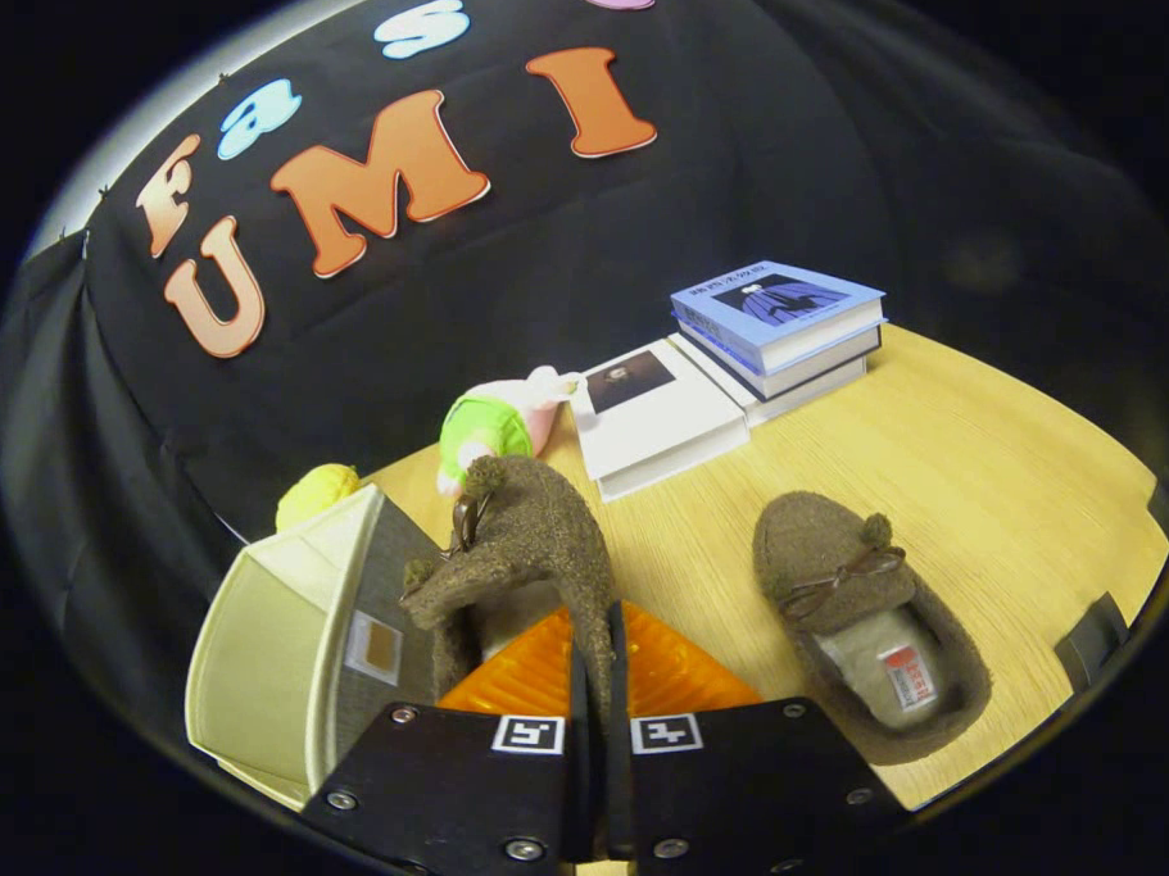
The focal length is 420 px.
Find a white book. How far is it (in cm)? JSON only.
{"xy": [660, 422], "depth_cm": 43.3}
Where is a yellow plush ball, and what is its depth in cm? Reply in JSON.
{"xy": [329, 482], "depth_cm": 52.9}
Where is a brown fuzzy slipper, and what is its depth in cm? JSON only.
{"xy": [865, 621], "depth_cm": 16.1}
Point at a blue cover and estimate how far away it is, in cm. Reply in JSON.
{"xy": [769, 300], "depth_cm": 42.6}
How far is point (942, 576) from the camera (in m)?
0.197
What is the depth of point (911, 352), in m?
0.406
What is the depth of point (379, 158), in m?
0.502
